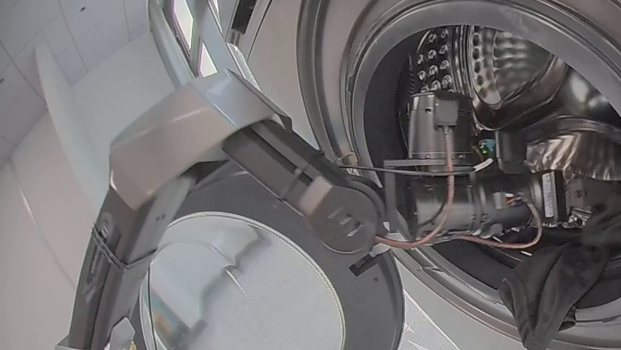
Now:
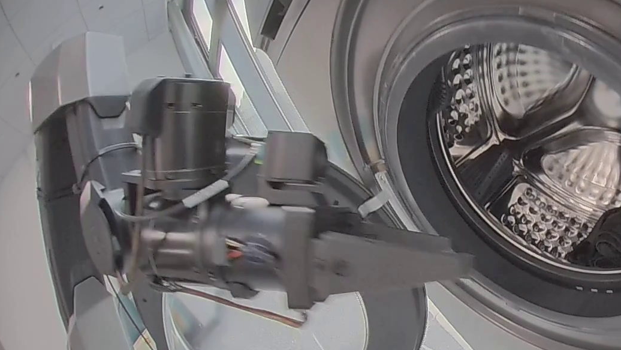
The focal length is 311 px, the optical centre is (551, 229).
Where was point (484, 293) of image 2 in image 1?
[461, 286]
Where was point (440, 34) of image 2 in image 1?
[401, 18]
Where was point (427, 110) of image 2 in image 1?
[396, 100]
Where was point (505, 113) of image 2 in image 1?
[482, 104]
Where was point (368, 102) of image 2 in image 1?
[337, 93]
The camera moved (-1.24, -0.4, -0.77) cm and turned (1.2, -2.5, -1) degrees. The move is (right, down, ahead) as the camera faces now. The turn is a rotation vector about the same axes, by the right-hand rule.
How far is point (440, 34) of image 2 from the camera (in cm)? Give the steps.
Same point in image 1: (401, 18)
Lens distortion: too large to triangulate
Depth ~ 18.2 cm
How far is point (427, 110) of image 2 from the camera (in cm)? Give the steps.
Same point in image 1: (396, 100)
Lens distortion: too large to triangulate
Depth ~ 29.6 cm
